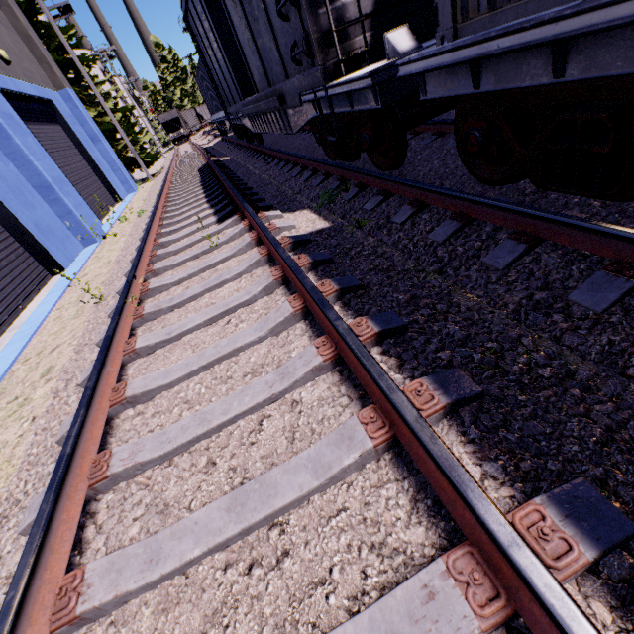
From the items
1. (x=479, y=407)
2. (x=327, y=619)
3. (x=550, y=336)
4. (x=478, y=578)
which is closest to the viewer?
(x=478, y=578)

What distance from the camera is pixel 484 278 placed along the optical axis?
105 inches

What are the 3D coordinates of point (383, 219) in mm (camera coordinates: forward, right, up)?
(4191, 884, 1290)

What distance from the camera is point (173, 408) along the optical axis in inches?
104

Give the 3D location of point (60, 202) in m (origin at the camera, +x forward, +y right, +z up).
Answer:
(9.09, -7.34, 3.28)

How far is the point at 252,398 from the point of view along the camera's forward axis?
7.60 ft

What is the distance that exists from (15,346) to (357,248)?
5.75 meters

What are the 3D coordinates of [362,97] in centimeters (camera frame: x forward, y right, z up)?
(400, 57, 277)

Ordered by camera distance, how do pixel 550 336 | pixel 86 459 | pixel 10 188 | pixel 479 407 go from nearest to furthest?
pixel 479 407, pixel 550 336, pixel 86 459, pixel 10 188

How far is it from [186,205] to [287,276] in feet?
23.3

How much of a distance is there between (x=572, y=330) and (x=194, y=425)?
8.66ft

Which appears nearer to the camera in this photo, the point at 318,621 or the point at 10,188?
the point at 318,621

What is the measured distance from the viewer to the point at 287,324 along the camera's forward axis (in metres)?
2.95

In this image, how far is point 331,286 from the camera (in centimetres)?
295

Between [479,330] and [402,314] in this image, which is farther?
[402,314]

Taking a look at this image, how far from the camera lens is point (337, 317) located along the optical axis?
2314 mm

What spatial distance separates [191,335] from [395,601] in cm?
294

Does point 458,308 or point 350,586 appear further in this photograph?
point 458,308

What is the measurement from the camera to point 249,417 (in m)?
2.29

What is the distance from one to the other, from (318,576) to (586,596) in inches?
40.3

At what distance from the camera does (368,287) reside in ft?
10.1

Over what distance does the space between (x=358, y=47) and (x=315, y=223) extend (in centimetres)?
235

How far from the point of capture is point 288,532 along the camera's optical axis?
1.62 meters
